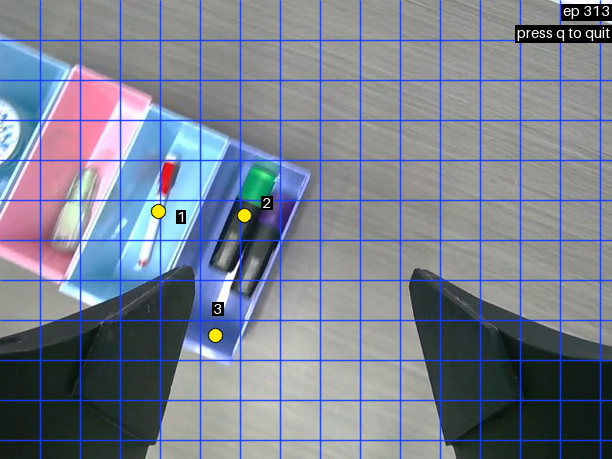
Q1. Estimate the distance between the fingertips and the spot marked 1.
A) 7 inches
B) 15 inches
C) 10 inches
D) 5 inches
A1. C) 10 inches

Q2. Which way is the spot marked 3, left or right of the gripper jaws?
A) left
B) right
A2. A) left

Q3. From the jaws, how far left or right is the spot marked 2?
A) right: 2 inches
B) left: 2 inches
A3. B) left: 2 inches

